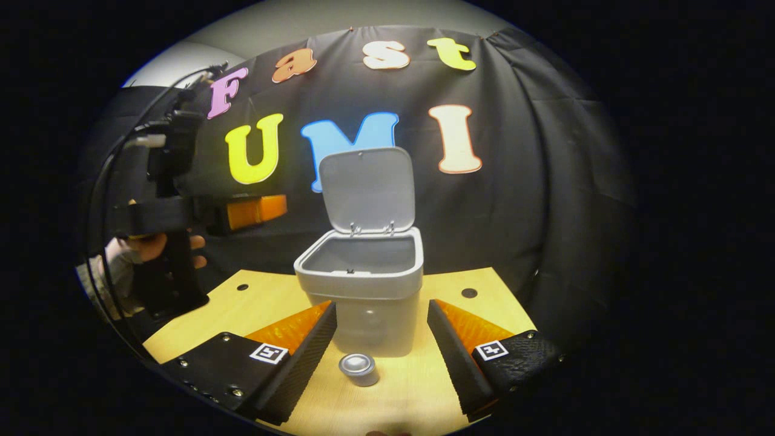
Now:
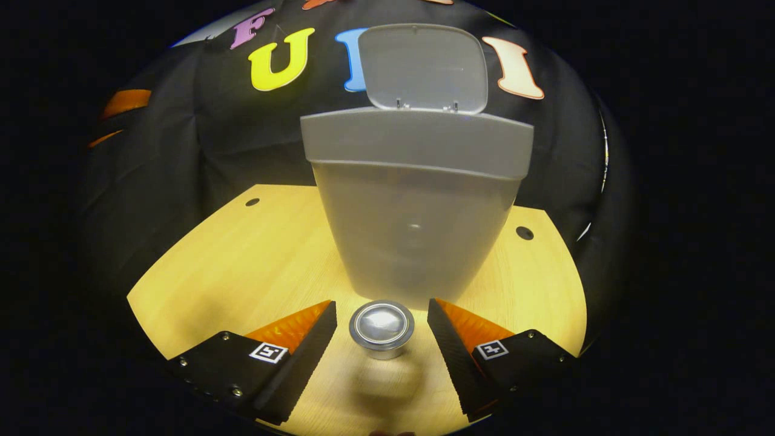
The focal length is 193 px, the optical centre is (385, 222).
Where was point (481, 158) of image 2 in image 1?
[392, 290]
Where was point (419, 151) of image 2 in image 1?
[361, 290]
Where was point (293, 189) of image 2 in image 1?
[278, 277]
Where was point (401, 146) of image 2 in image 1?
[352, 288]
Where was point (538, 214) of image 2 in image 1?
[484, 272]
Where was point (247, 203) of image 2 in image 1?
[238, 288]
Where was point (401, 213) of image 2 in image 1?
[359, 314]
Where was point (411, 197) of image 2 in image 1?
[362, 308]
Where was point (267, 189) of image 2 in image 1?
[254, 276]
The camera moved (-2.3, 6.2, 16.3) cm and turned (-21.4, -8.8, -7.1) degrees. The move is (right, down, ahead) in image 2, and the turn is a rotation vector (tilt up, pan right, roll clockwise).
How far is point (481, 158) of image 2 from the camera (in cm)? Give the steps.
Same point in image 1: (392, 290)
Lens distortion: too large to triangulate
Depth by eye ≈ 11.4 cm
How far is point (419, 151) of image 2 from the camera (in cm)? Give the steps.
Same point in image 1: (361, 290)
Lens distortion: too large to triangulate
Depth by eye ≈ 12.5 cm
